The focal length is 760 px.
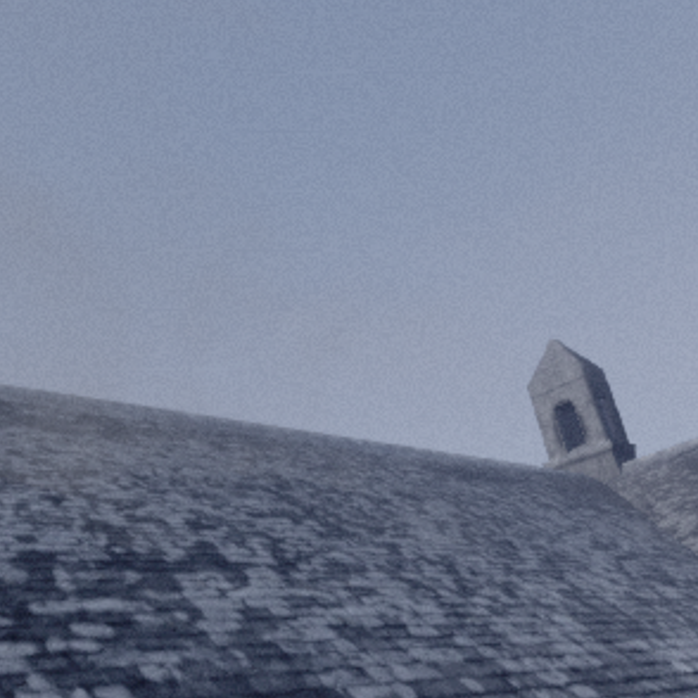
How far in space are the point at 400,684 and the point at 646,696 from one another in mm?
3276

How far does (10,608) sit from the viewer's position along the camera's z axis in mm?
5403

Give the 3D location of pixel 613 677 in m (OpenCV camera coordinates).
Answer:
(2.70, 3.57, 8.62)

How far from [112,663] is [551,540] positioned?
377 inches

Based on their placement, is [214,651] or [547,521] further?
[547,521]

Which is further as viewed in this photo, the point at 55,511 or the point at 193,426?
the point at 193,426

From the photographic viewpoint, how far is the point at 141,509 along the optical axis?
8.41 meters

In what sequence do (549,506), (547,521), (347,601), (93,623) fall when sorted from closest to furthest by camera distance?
(93,623) < (347,601) < (547,521) < (549,506)

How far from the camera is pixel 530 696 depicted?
7.39 m

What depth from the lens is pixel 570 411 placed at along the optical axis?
2318cm

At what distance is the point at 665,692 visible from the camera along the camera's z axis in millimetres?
8797

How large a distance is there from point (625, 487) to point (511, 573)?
407 inches

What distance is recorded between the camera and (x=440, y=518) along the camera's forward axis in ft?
40.6

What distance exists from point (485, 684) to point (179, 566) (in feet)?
10.0

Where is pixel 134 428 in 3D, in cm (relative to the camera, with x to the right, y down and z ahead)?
(-350, 134, 1171)

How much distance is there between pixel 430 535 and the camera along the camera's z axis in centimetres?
1126

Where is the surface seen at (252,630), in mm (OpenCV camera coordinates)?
(-878, 2512, 6500)

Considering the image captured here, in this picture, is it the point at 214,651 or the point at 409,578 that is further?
the point at 409,578

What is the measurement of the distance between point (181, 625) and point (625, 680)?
16.8ft

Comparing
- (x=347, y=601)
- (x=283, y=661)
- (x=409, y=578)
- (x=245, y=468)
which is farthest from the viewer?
(x=245, y=468)

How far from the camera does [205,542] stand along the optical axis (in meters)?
8.10

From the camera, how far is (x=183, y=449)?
11.5 meters

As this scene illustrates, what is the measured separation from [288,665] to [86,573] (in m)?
1.96
